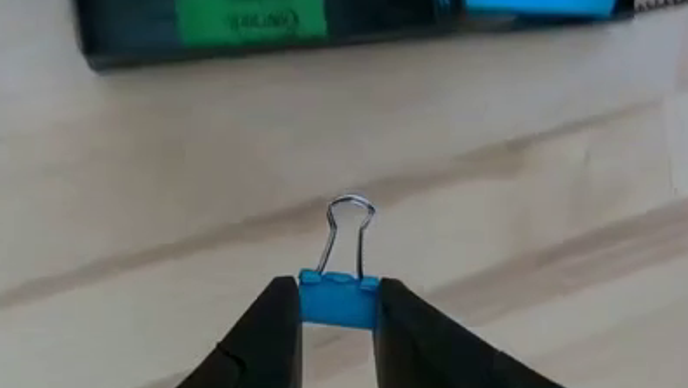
<question>Say which is more distant from the camera: the green eraser at (252, 11) or the small blue binder clip at (337, 300).</question>
<answer>the green eraser</answer>
<question>Estimate the camera's range to the surface at (431, 112). Measure in cm.</question>
<answer>21.6 cm</answer>
<question>Judging from the image, how far is the surface at (348, 6) from the surface at (600, 80)? Measure in cm.</question>
<answer>11.5 cm</answer>
<question>Between the surface at (145, 14) and the surface at (588, 270), which is nearer the lens?</question>
<answer>the surface at (145, 14)</answer>
<question>For this image, determine the depth of the surface at (398, 7). Measure in cm.</question>
<answer>20.0 cm</answer>
<question>Tell me the distance from the viewpoint to the surface at (456, 261). Measure in cm.</question>
<answer>22.8 cm</answer>
<question>I want to know how far the surface at (348, 6) is from the camera. Measure in cm.</question>
<answer>19.4 cm</answer>
